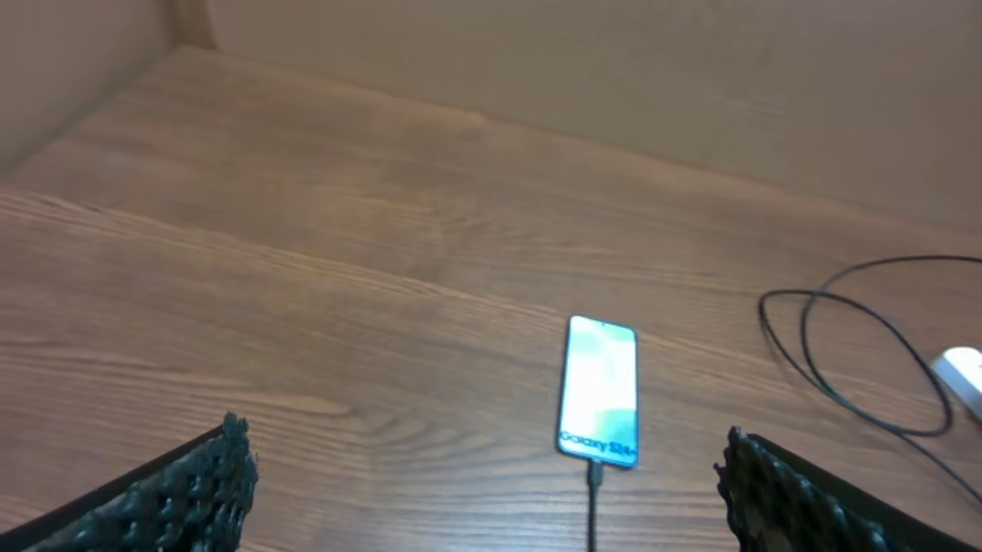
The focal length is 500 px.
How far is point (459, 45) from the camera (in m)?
0.733
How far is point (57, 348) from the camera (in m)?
0.429
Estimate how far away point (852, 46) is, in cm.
66.4
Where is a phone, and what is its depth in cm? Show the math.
Position in the image: (599, 411)
Edge pixels: (564, 387), (637, 395)
Span in the image = sqrt((637 - 564)^2 + (395 - 387)^2) = 73 px
Actual span: about 7.5 cm
Depth = focal length * actual span / span in the image = 500 * 7.5 / 73 = 51.4 cm
